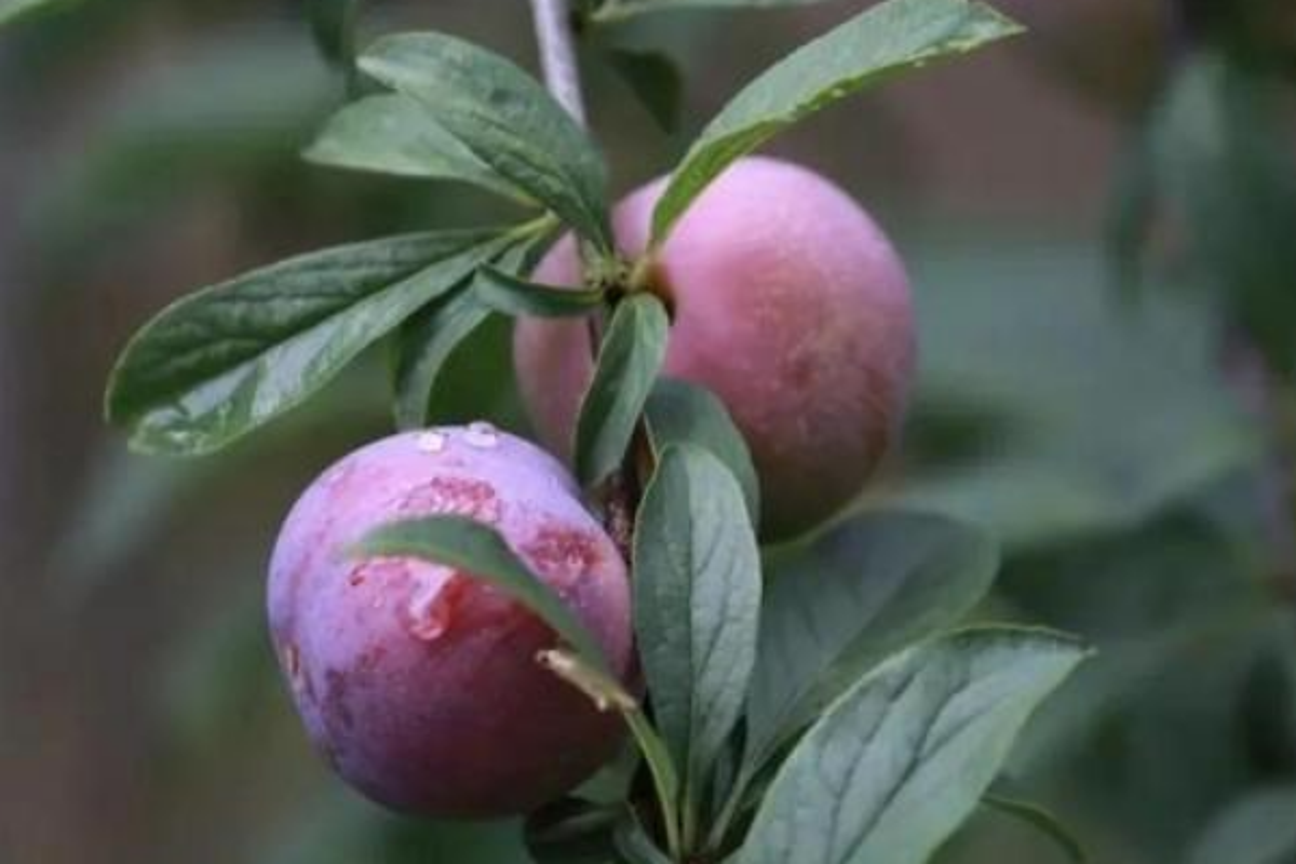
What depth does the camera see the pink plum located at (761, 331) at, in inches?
20.7
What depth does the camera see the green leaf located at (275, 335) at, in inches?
20.0
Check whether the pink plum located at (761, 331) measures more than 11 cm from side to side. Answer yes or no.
no
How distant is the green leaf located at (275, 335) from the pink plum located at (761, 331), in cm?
5.7
